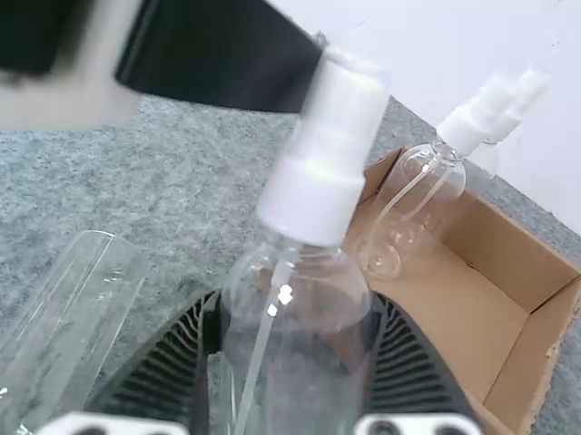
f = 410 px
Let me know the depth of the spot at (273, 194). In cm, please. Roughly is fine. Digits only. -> 11
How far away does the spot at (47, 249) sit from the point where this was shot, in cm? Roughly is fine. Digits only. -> 23
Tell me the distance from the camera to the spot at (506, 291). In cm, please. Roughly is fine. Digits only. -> 31
